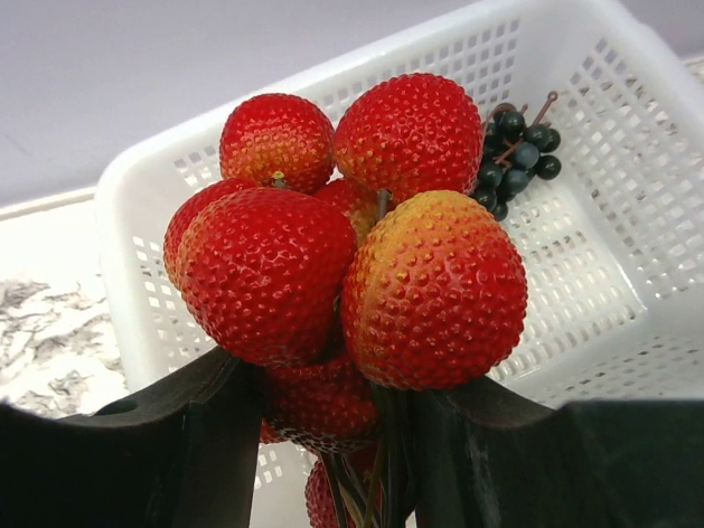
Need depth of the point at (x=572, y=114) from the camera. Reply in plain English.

That's 321 mm.

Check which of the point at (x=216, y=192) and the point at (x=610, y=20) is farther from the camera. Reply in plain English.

The point at (x=610, y=20) is deeper.

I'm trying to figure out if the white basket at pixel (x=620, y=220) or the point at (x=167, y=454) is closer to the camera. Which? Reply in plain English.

The point at (x=167, y=454) is in front.

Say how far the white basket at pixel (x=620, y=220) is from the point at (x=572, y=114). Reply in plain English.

Roughly 85 mm in a straight line.

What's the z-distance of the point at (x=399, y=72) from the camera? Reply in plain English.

I'd estimate 292 mm.

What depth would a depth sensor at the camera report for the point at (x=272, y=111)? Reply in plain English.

Approximately 126 mm.

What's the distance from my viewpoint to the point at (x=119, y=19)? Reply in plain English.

Approximately 258 mm.

